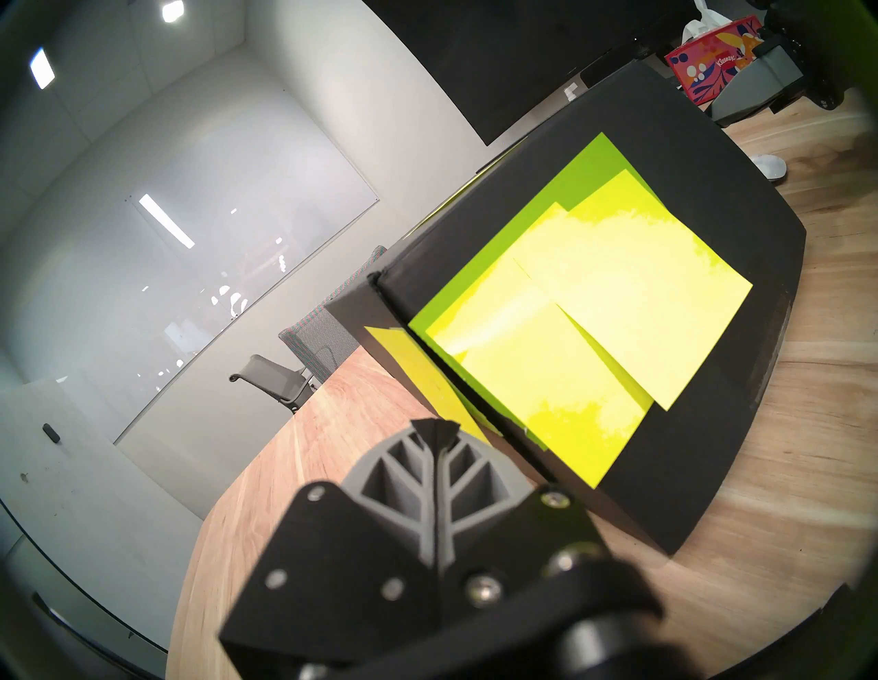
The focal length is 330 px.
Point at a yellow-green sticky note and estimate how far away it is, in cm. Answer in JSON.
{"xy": [632, 275], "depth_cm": 12.1}
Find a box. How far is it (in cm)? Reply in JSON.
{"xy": [669, 471], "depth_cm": 11.1}
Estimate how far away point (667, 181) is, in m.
0.14
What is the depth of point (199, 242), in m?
2.21
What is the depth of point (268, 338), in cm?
243.7
